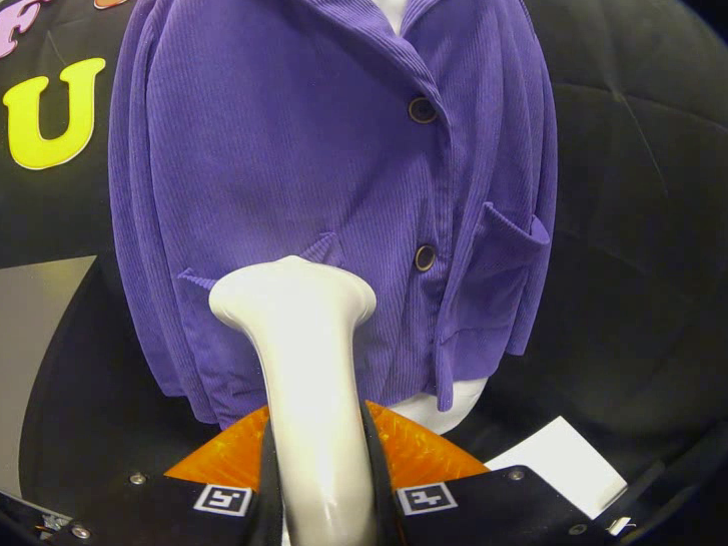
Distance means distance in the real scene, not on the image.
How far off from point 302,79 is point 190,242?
14.8 centimetres

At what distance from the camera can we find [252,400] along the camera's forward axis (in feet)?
0.863

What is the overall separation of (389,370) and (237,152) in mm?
223

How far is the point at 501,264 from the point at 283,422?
0.765 ft

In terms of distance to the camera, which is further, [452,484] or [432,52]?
[432,52]

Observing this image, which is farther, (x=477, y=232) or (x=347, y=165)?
(x=477, y=232)

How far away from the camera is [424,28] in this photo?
0.174m

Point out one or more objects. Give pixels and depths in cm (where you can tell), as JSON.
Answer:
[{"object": "white sheet", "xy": [561, 465]}, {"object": "purple corduroy jacket", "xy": [294, 144], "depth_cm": 19.6}, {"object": "white garment steamer", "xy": [310, 375], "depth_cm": 12.6}]

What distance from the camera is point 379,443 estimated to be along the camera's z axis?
0.338ft

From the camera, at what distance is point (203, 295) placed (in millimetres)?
218

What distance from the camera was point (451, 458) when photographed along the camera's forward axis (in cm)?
9.1

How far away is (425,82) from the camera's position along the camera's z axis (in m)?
0.177

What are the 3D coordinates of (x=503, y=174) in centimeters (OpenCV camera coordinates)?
(12.1, -9.4, 25.1)

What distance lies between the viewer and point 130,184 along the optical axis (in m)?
0.185

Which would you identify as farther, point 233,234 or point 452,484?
point 233,234

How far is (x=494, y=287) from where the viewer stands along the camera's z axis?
29.3cm

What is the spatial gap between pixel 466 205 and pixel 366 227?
0.081m

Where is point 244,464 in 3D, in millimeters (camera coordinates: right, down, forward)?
(-37, 73, 86)
